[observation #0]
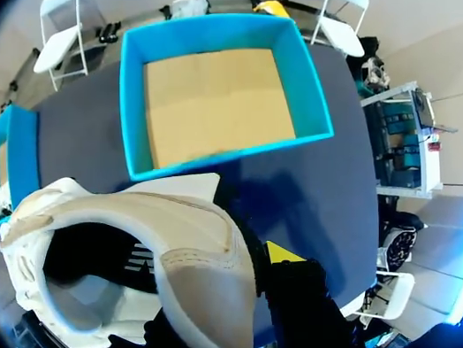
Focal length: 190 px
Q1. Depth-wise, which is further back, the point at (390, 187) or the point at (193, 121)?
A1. the point at (390, 187)

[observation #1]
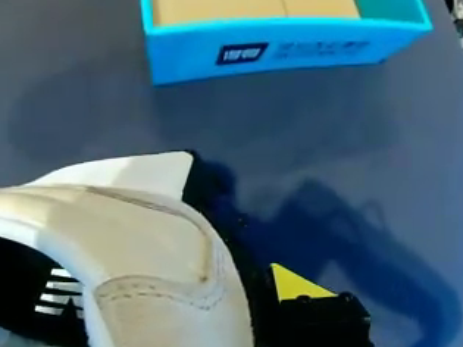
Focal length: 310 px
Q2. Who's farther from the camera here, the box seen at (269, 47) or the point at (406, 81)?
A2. the point at (406, 81)

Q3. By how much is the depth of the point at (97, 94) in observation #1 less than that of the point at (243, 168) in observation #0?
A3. 59 millimetres

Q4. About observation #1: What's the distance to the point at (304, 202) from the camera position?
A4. 420 millimetres

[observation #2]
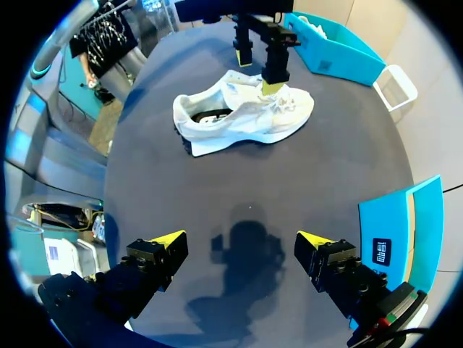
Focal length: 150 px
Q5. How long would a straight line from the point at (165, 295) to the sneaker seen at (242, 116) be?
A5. 398 millimetres

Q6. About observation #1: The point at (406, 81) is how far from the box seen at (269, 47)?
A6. 305 millimetres

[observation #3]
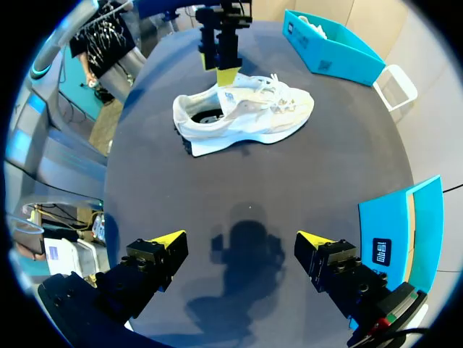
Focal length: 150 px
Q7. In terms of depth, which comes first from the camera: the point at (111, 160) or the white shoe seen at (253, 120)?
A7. the white shoe seen at (253, 120)

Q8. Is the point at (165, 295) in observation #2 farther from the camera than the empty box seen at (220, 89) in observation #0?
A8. nope

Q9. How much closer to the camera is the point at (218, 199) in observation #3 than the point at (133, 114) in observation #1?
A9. 99 millimetres

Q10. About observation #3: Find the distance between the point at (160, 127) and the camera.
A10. 331 millimetres

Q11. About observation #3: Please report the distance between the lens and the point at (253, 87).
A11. 245 millimetres

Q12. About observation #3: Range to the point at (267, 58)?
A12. 385 millimetres

